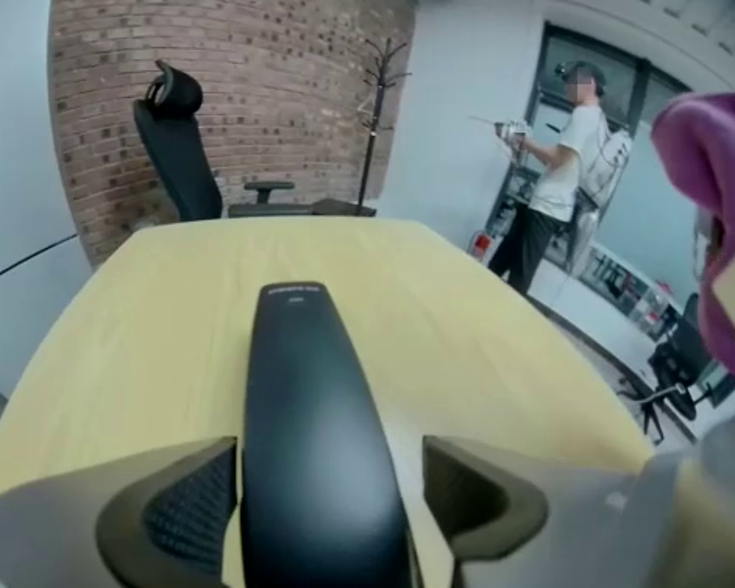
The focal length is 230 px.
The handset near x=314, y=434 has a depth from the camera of 8.1cm.
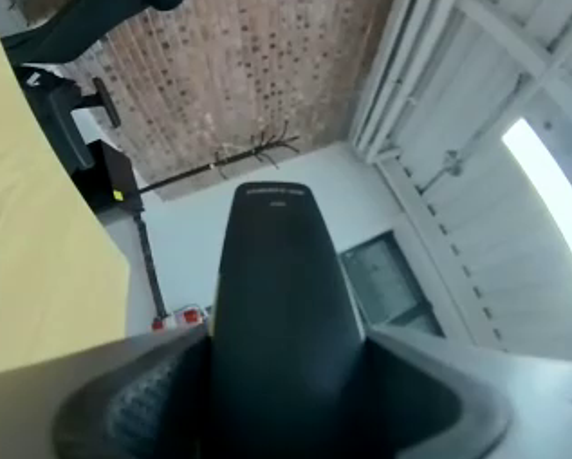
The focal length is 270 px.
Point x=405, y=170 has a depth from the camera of 272.0cm.
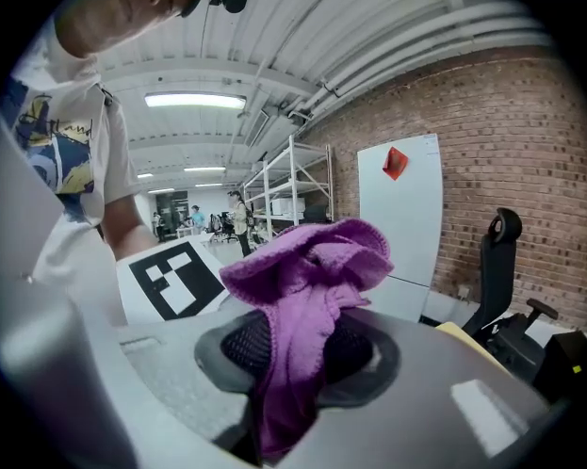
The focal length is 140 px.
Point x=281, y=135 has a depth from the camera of 229.9cm.
